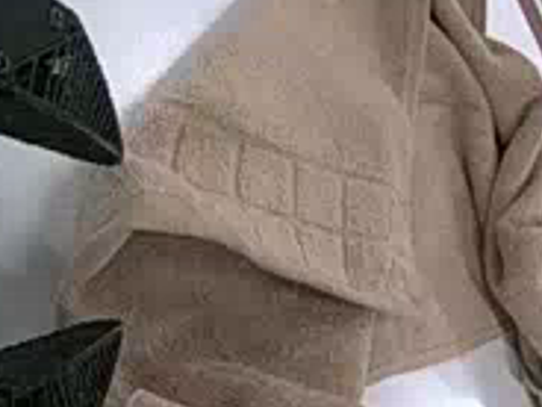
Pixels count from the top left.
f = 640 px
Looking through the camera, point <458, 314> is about 0.395 meters away.
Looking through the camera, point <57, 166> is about 0.247 meters away.
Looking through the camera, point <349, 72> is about 0.341 meters away.
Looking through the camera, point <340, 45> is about 0.343 meters away.
